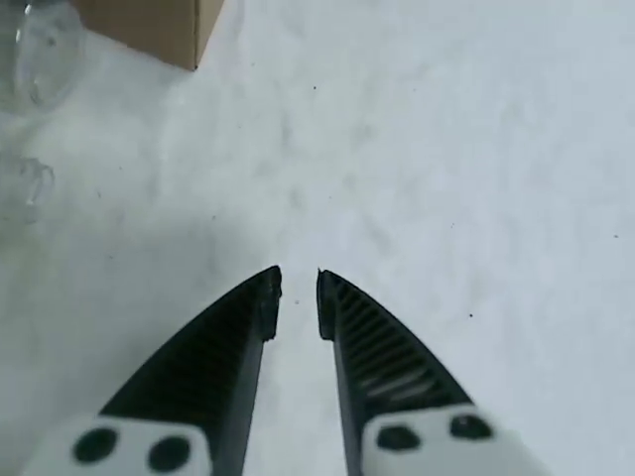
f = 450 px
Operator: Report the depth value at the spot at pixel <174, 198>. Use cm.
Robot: About 17 centimeters
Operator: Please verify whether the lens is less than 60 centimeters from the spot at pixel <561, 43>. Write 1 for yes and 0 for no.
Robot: 1
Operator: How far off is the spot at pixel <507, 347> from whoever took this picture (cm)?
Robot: About 19 centimeters
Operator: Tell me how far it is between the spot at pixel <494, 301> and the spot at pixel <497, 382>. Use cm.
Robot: About 3 centimeters
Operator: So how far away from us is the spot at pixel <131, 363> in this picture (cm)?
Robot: About 16 centimeters
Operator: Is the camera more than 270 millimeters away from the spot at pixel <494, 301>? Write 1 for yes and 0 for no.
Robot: 0
